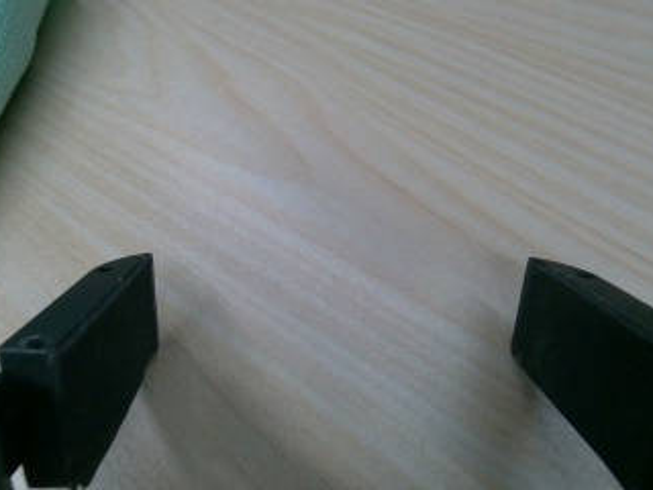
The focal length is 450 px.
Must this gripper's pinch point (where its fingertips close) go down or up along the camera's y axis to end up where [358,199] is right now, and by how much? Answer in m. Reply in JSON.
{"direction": "up", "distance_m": 0.019}

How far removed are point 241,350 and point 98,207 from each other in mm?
57

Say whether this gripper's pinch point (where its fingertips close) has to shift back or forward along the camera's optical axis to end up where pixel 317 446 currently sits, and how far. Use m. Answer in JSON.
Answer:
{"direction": "back", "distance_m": 0.020}

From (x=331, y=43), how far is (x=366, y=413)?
0.118 m

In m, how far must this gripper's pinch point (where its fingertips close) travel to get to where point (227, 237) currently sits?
0.027

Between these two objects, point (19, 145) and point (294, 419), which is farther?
point (19, 145)

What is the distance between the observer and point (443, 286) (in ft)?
0.368

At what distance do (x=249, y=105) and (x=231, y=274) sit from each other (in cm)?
5.7

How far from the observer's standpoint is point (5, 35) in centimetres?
11.8

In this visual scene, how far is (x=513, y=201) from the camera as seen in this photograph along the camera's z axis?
0.412 ft

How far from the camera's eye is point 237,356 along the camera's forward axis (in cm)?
10.1

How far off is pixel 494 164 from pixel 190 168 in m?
0.087

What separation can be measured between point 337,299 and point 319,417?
0.091 feet

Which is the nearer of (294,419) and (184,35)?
(294,419)

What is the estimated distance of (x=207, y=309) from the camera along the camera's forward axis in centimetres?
10.5

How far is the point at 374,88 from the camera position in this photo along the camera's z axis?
0.466 feet

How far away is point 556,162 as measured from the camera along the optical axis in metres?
0.133

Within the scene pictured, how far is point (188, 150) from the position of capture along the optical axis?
0.416 ft

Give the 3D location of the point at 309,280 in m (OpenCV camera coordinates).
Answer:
(-0.005, 0.009, 0.110)

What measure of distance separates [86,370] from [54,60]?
127 mm

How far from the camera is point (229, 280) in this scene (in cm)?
10.9

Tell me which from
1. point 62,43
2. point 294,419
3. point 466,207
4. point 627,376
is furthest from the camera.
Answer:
point 62,43

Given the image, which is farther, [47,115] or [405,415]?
[47,115]

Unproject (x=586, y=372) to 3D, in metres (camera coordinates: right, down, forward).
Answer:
(0.042, 0.021, 0.075)

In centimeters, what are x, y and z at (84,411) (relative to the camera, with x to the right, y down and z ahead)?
(-3.4, 2.3, 6.0)

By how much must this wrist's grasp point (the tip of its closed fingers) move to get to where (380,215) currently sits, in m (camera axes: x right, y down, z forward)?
(0.015, -0.014, 0.008)

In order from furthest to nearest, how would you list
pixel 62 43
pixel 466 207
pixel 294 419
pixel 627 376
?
1. pixel 62 43
2. pixel 466 207
3. pixel 294 419
4. pixel 627 376
